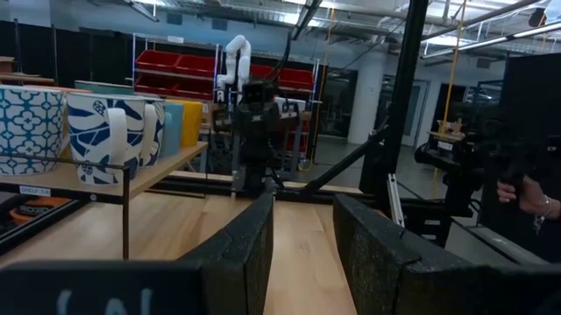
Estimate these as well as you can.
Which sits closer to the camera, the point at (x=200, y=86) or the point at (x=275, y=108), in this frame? The point at (x=275, y=108).
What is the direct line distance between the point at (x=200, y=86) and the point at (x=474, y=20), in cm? Approx. 407 centimetres.
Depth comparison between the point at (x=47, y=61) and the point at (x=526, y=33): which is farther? The point at (x=526, y=33).
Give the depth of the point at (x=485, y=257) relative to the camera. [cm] Approx. 252 centimetres.
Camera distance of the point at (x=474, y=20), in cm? Approx. 412 centimetres.
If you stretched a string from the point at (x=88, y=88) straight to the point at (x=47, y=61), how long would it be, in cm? Approx. 419 centimetres.
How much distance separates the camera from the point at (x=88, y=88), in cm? Approx. 48 centimetres.
